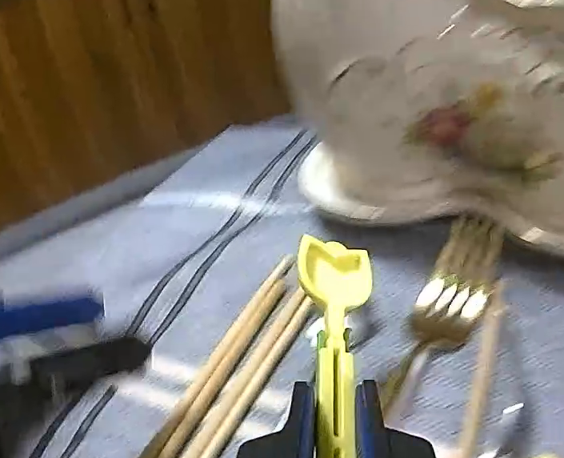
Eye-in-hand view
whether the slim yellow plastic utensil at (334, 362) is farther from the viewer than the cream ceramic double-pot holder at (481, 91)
nope
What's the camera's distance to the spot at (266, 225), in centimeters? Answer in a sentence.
The spot at (266, 225) sits 26.8 cm from the camera.
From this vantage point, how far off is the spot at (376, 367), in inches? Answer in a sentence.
From the viewpoint of this photo, the spot at (376, 367) is 7.0 in away.
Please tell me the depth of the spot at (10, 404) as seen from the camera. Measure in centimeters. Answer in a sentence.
The camera sees the spot at (10, 404) at a depth of 12.1 cm.
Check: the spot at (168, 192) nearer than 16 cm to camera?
nope
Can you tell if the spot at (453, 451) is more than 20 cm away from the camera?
nope
